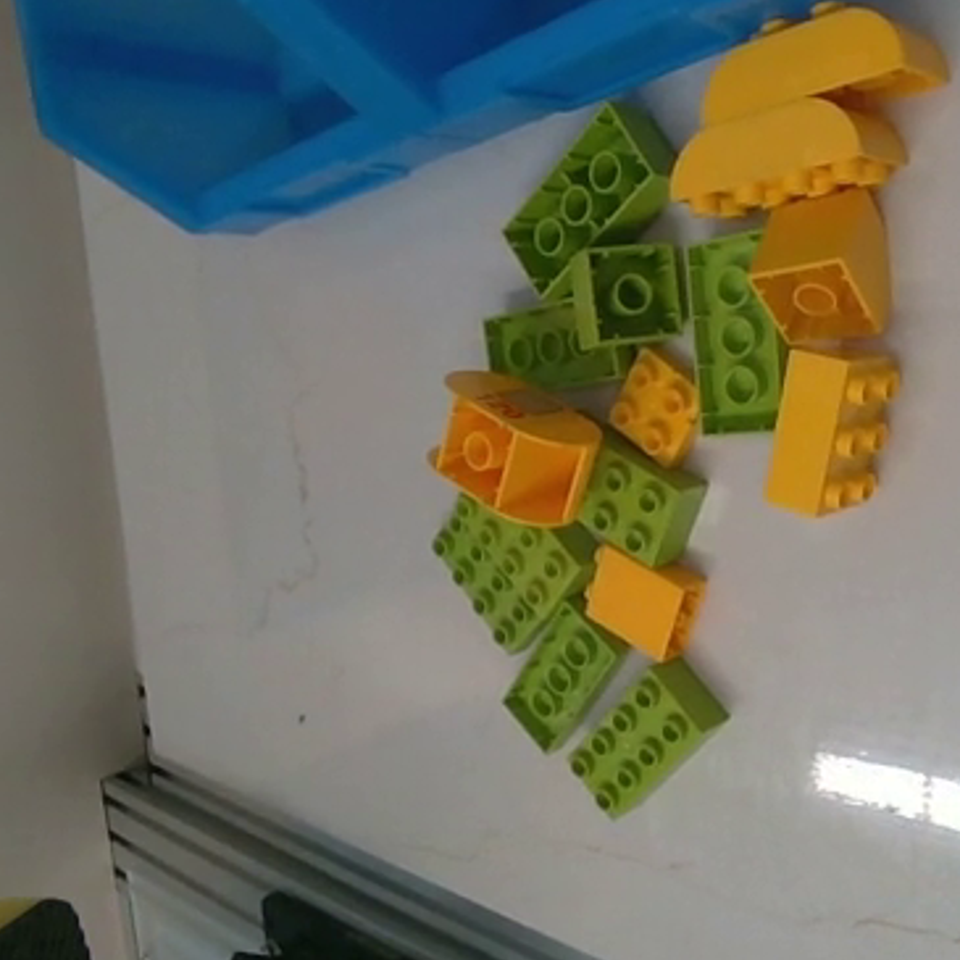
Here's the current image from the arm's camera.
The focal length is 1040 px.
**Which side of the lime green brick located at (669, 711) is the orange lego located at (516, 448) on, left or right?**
left

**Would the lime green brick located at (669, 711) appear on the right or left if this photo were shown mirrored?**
left

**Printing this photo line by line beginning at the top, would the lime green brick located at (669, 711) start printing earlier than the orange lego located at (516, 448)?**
no

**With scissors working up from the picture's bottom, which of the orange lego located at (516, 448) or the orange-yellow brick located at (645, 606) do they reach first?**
the orange-yellow brick

